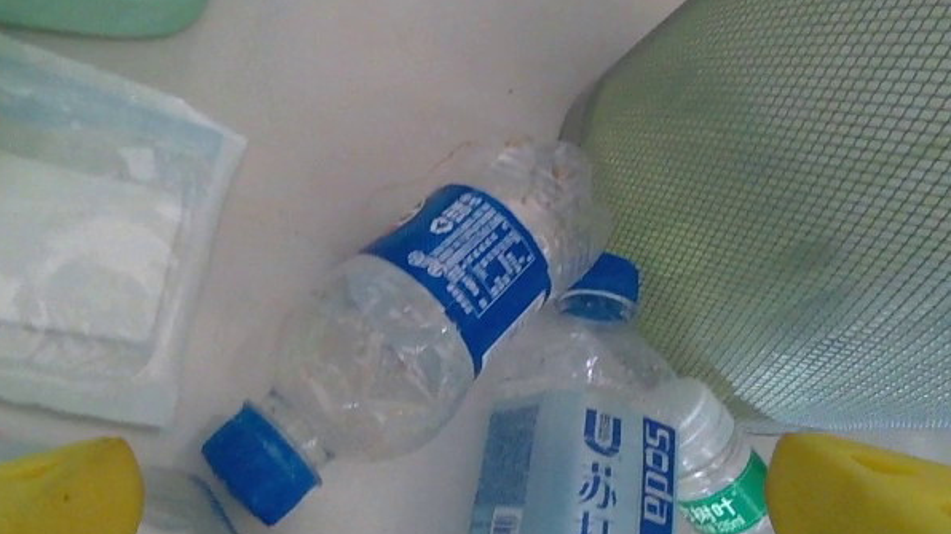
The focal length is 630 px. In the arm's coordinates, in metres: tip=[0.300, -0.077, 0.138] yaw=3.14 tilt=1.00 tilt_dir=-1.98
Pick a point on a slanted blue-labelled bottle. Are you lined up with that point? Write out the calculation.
Slanted blue-labelled bottle: at (378, 356)
Where the gripper would land if it went straight down: (268, 494)
Offset right in the image ~ 0.021 m
Offset up in the image ~ 0.035 m
Image right, in the arm's axes = (cos(yaw), sin(yaw)) = (cos(3.14), sin(3.14)) = (-1.000, 0.002)
Image up, in the arm's axes = (-sin(yaw), cos(yaw)) = (-0.002, -1.000)
Move = offset right * image right + offset up * image up = 0.021 * (-1.000, 0.002) + 0.035 * (-0.002, -1.000) = (-0.021, -0.035) m
Goal = tip + move = (0.300, -0.077) + (-0.021, -0.035) = (0.279, -0.112) m
Length of the move = sqrt((-0.021)**2 + (-0.035)**2) = 0.041 m
Lined up (within 0.02 m)? 0.041 >= 0.02, so no
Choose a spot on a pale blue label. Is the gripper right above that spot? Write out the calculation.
Pale blue label: at (573, 514)
Where the gripper would land if it went straight down: (268, 494)
Offset right in the image ~ 0.084 m
Offset up in the image ~ -0.005 m
Image right, in the arm's axes = (cos(yaw), sin(yaw)) = (cos(3.14), sin(3.14)) = (-1.000, 0.002)
Image up, in the arm's axes = (-sin(yaw), cos(yaw)) = (-0.002, -1.000)
Move = offset right * image right + offset up * image up = 0.084 * (-1.000, 0.002) + (-0.005) * (-0.002, -1.000) = (-0.084, 0.005) m
Goal = tip + move = (0.300, -0.077) + (-0.084, 0.005) = (0.216, -0.072) m
Length of the move = sqrt((-0.084)**2 + 0.005**2) = 0.084 m
Lined up (within 0.02 m)? 0.084 >= 0.02, so no
